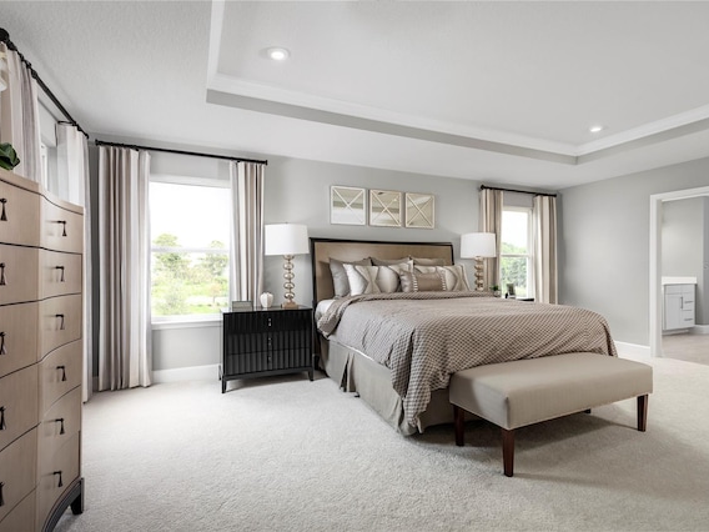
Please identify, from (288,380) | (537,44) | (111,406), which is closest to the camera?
(537,44)

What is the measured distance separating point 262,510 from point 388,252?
3275mm

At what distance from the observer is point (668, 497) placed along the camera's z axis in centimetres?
189

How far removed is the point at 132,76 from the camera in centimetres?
254

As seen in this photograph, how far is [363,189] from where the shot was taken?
4747 millimetres

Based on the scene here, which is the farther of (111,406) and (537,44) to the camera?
(111,406)

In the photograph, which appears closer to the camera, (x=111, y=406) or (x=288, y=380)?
(x=111, y=406)

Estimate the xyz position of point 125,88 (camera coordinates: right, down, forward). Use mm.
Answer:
(-1579, -1226, 2697)

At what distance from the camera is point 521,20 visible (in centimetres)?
228

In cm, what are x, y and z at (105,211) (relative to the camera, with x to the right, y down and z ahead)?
(-224, -49, 351)

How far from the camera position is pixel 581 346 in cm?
289

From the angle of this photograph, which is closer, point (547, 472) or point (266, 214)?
point (547, 472)

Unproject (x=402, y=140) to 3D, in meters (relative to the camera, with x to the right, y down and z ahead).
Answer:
(0.46, -1.21, 3.81)

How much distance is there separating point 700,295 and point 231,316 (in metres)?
7.49

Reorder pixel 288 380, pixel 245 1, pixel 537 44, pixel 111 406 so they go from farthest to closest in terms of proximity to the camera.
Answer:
pixel 288 380 > pixel 111 406 > pixel 537 44 > pixel 245 1

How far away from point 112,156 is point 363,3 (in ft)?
8.74

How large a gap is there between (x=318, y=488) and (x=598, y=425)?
2.02 meters

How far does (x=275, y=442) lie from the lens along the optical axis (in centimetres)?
250

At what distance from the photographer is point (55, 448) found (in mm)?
1552

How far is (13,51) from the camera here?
6.71 ft

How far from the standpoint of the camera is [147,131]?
3567mm

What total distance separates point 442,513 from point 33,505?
5.24 ft

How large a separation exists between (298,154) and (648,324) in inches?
188
